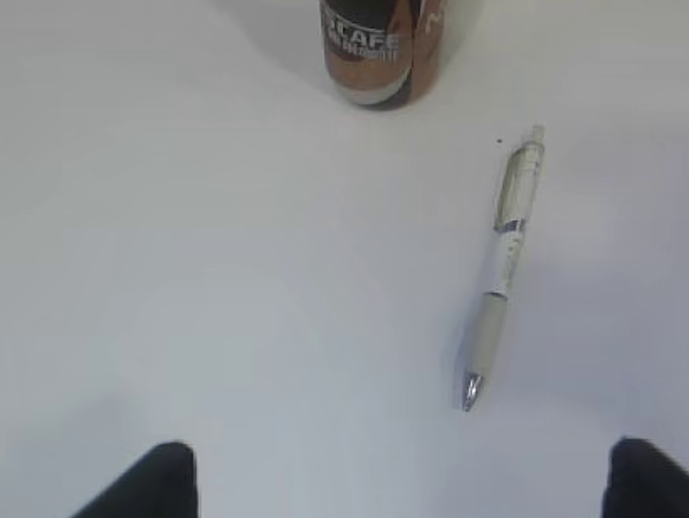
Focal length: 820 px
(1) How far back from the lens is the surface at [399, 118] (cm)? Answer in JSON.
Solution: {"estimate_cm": 42.1}
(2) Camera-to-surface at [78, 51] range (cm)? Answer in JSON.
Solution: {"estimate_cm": 44.2}
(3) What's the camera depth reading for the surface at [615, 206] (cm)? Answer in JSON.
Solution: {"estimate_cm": 39.8}
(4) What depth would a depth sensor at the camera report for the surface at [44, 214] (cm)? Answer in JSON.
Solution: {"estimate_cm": 40.7}
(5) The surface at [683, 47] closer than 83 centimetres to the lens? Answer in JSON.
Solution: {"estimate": true}
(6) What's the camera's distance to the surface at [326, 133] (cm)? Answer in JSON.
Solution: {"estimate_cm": 41.8}
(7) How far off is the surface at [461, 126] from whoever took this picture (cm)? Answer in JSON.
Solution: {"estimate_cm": 41.8}
